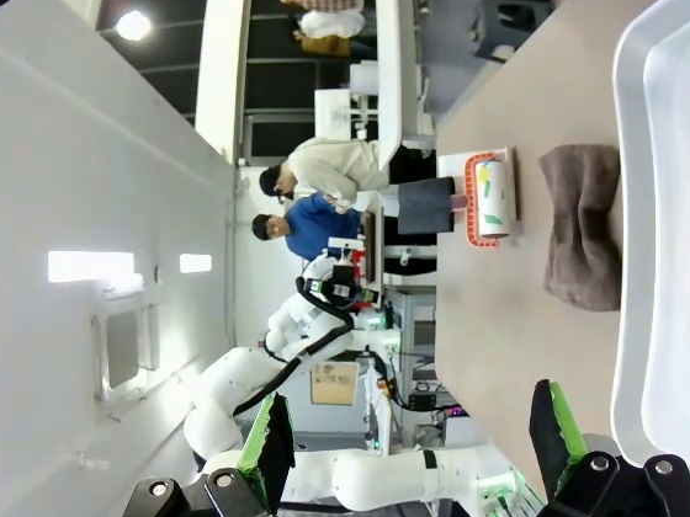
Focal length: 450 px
Report the depth value at the surface at (93, 366). In meters, please. Leave out the unit. Answer: 2.38
checking depth order, the surface at (431, 403) or the surface at (184, 177) nearer the camera? Answer: surface at (431, 403)
Determine the distance from the surface at (184, 177) to the surface at (442, 489). In meters, please. Leave out the unit. Answer: 3.97
What depth does the camera see the surface at (442, 489) at? In meters, please. Leave out the unit. Answer: 0.82
What's the range from the camera to the surface at (311, 464)? In meters, please. Leave out the unit. Answer: 0.83
The surface at (56, 510) is it farther from camera than the surface at (552, 209)? (yes/no) Answer: Yes.
